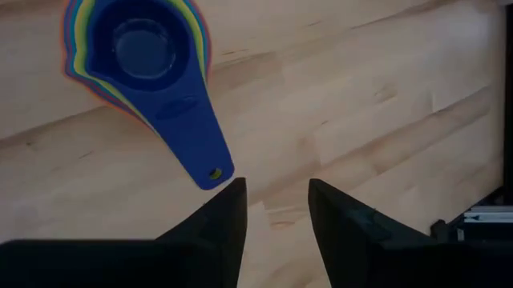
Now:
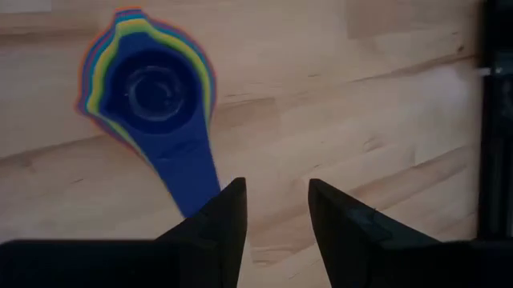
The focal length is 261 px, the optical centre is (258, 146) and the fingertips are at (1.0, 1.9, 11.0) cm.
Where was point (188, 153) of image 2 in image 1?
[187, 111]
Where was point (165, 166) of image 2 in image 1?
[165, 125]
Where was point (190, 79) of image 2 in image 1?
[179, 30]
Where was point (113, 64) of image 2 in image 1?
[93, 15]
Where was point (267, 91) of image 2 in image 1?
[266, 45]
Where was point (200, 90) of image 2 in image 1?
[192, 41]
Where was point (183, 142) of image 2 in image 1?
[181, 98]
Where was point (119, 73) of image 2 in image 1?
[101, 26]
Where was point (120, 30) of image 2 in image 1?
out of view
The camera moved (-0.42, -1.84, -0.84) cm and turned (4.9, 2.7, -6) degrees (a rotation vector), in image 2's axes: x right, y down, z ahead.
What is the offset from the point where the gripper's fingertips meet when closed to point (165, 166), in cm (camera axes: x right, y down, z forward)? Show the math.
Same point in image 1: (165, 125)
Lens distortion: small
Corrected for the turn = (165, 125) rotated by (-4.9, -2.7, 6) degrees = (153, 137)
Shift in y = 137 - 166 = -29 px
Pixels from centre = 137 - 146 = -9 px
Depth = (focal length × move down - pixels from centre × move ahead) / shift = (261 × (-1.84) - (-9) × (-0.84)) / (-29) = (-480.24 - 7.56) / (-29) = -487.8 / (-29) = 16.8 cm
Right of the camera = (x - centre x) × depth / focal length = (165 - 258) × 16.8 / 261 = -6.0 cm
Down from the camera = (y - centre y) × depth / focal length = (166 - 146) × 16.8 / 261 = 1.3 cm
Offset = (right, down, depth) - fingertips = (-6.0, 1.3, 16.8) - (1.0, 1.9, 11.0) = (-7.0, -0.6, 5.8) cm
Is that point where the fingertips would close? no
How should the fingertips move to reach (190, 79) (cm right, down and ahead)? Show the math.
Same point in image 1: (179, 30)
Lens distortion: small
Corrected for the turn = (179, 30) rotated by (-4.9, -2.7, 6) degrees = (180, 46)
Shift in y = 46 - 79 = -33 px
Pixels from centre = 46 - 146 = -100 px
Depth = (focal length × move down - pixels from centre × move ahead) / shift = (261 × (-1.84) - (-100) × (-0.84)) / (-33) = (-480.24 - 84) / (-33) = -564.24 / (-33) = 17.1 cm
Right of the camera = (x - centre x) × depth / focal length = (190 - 258) × 17.1 / 261 = -4.5 cm
Down from the camera = (y - centre y) × depth / focal length = (79 - 146) × 17.1 / 261 = -4.4 cm
Offset = (right, down, depth) - fingertips = (-4.5, -4.4, 17.1) - (1.0, 1.9, 11.0) = (-5.5, -6.3, 6.1) cm
Is that point where the fingertips would close? no
